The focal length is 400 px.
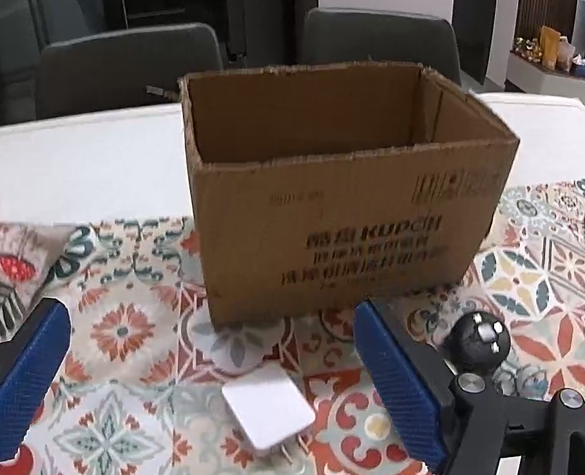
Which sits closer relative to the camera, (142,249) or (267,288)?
(267,288)

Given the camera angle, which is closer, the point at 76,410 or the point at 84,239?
the point at 76,410

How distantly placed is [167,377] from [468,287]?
0.27 metres

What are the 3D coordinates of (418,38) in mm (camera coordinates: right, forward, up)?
(299, 771, 424)

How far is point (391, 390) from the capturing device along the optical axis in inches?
3.69

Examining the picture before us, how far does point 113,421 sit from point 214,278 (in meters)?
0.13

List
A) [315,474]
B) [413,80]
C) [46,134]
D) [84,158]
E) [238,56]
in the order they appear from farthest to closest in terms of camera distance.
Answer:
[238,56]
[46,134]
[84,158]
[413,80]
[315,474]

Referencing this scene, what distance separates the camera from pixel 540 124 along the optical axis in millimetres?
612

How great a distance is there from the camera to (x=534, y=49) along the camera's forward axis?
2.08 meters

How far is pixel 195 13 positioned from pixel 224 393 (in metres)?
3.21

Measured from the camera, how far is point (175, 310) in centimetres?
31.1

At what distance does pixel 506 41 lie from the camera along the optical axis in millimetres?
2305

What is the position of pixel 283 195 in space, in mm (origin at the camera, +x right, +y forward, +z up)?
(-5, 221, 23)

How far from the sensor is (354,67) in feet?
1.07

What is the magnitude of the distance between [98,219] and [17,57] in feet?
4.61

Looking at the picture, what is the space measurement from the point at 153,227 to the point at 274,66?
141.6 centimetres

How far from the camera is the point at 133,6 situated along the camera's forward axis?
2588 millimetres

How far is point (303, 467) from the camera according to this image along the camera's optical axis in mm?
227

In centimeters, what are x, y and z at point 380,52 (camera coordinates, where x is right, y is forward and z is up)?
(20.4, 77.5, 38.7)

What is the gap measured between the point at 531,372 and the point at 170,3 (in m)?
3.29

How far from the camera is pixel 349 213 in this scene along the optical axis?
242mm

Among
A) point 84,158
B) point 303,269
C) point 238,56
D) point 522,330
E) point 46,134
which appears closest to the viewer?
point 303,269

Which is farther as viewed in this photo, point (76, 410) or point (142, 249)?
point (142, 249)
